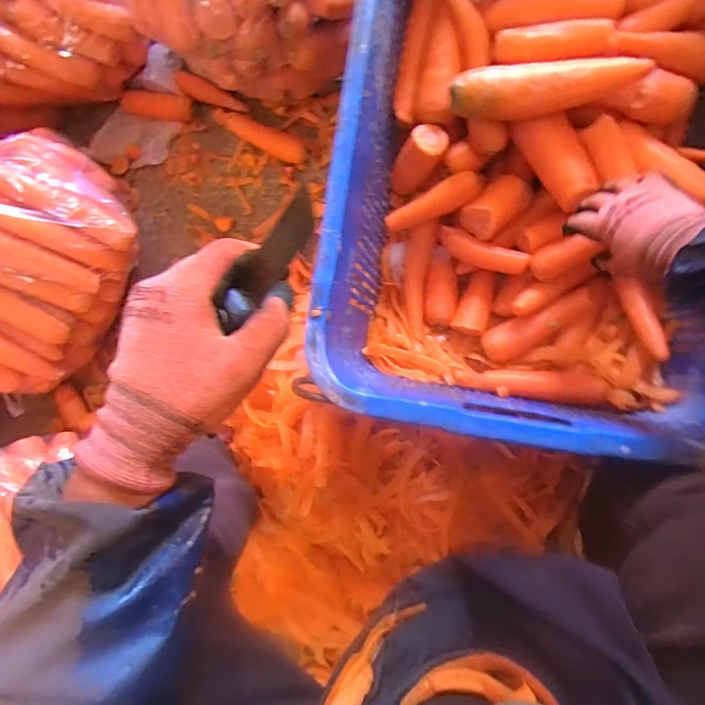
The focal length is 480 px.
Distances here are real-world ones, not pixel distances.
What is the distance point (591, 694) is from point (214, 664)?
0.269 m

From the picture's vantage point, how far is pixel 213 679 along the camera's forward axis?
33.7 centimetres

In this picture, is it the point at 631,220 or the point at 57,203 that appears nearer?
the point at 631,220

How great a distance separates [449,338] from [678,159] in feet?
1.086

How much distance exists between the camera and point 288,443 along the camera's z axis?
1.864 ft

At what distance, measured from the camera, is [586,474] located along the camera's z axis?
0.663 metres

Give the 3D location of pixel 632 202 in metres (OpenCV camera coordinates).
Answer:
(0.252, -0.135, 0.431)

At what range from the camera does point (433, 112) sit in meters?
0.586

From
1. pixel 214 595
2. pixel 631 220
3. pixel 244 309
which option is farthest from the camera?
pixel 631 220

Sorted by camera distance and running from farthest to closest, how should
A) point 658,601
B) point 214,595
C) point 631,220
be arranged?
point 631,220, point 214,595, point 658,601

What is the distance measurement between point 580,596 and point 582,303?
1.192 ft

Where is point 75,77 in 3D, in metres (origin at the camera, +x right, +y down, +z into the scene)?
(-0.417, -0.413, 0.720)

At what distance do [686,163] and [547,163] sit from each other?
14.9 centimetres

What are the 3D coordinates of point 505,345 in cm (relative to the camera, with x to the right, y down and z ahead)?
(20.4, -0.9, 63.5)

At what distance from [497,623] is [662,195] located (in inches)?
16.08

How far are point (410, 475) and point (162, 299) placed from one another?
477 mm

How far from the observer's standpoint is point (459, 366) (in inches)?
25.47

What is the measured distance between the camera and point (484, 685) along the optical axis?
37.1cm

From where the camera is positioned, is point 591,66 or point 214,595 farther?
point 591,66

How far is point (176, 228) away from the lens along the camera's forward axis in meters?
0.819

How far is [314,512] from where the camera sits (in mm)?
605

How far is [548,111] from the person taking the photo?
52.1 cm

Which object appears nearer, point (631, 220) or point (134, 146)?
point (631, 220)
